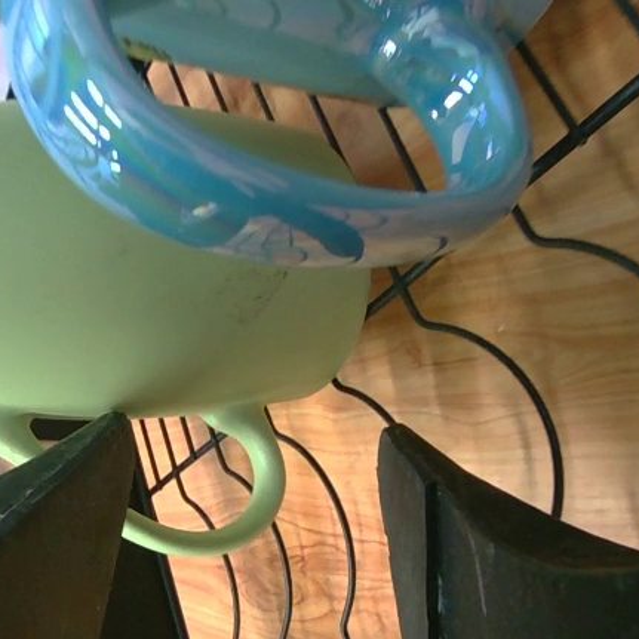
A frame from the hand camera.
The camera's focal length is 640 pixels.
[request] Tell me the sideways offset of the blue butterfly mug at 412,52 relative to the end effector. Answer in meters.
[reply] 0.030 right
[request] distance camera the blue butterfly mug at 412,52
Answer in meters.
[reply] 0.116
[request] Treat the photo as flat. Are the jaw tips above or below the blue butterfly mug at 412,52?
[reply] below
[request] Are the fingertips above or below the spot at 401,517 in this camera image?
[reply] above
